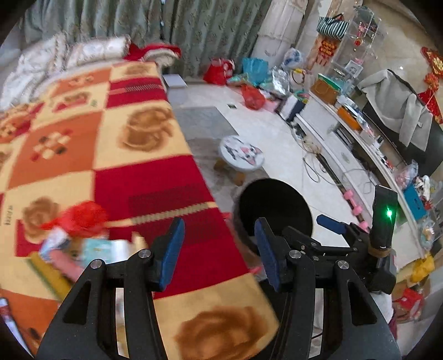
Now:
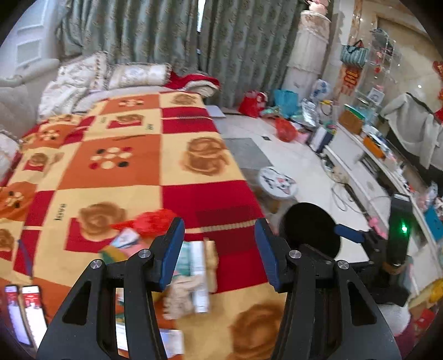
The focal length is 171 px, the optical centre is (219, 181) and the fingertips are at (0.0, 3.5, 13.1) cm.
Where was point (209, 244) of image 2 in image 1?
[137, 241]
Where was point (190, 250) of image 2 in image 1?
[112, 250]
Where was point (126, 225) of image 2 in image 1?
[54, 223]
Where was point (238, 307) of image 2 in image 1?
[180, 316]
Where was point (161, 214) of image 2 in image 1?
[83, 208]
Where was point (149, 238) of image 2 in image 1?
[78, 238]
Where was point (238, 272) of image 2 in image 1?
[178, 274]
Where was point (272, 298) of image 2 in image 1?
[222, 304]
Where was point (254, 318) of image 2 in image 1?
[202, 327]
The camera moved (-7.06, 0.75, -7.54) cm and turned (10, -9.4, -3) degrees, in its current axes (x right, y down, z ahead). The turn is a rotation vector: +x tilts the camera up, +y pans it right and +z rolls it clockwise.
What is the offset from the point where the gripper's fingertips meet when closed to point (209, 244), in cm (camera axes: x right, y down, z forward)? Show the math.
In image 1: (137, 241)
Lens distortion: too large to triangulate
Depth by eye: about 29.5 cm
Right of the camera: about -1.8 cm
Down from the camera: about 11.5 cm
Offset = (right, down, depth) - fingertips = (-1.8, 11.5, 29.5) - (0.0, 3.5, 13.1) = (-1.8, 8.0, 16.4) cm
Between the fingers? no
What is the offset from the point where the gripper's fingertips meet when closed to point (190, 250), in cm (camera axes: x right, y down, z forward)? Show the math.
In image 1: (112, 250)
Lens distortion: too large to triangulate
Depth by eye: about 26.1 cm
Right of the camera: about -4.6 cm
Down from the camera: about 11.3 cm
Offset = (right, down, depth) - fingertips = (-4.6, 11.3, 26.1) - (0.0, 3.5, 13.1) = (-4.6, 7.8, 13.0) cm
Between the fingers? no
